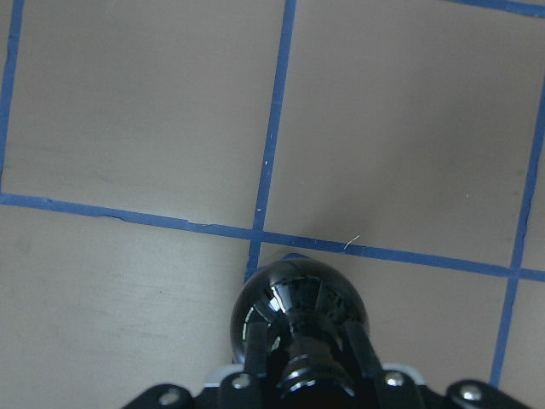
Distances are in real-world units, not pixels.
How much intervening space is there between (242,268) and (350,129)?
6.36 inches

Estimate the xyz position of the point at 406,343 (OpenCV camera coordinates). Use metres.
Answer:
(0.122, 0.131, 0.369)

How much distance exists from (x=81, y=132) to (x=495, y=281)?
406mm

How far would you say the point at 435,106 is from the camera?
359 mm

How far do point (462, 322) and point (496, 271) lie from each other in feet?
0.19

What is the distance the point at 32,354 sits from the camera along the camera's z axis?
0.37 m

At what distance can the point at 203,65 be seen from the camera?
0.36m

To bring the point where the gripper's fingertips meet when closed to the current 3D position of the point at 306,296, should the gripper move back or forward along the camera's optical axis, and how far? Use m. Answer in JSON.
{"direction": "forward", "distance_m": 0.036}

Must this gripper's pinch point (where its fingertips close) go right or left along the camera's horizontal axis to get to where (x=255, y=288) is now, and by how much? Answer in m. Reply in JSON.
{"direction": "left", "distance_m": 0.022}

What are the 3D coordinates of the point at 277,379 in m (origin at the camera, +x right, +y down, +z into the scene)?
(0.000, 0.058, 0.130)

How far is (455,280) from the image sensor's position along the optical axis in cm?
36.6

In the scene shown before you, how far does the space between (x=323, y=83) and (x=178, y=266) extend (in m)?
0.21

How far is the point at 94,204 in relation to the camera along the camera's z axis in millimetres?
361

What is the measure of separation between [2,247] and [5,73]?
15.9 centimetres

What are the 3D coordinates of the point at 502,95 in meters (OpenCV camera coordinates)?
(0.207, -0.099, 0.359)

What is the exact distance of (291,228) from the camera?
0.36 metres

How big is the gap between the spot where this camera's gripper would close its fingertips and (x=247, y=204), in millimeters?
213

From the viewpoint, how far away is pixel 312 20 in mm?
355

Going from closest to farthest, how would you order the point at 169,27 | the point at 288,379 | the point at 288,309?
1. the point at 288,379
2. the point at 288,309
3. the point at 169,27

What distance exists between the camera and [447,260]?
1.198ft

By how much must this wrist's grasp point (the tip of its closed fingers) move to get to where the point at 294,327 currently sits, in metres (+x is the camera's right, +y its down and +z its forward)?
(-0.004, -0.005, 0.009)

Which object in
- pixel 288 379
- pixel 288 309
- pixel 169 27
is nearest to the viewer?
pixel 288 379

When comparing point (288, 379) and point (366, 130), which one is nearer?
point (288, 379)

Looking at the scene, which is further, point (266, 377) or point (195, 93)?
point (195, 93)

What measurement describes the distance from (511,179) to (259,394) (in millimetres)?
345

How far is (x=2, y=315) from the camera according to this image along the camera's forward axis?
14.37 inches
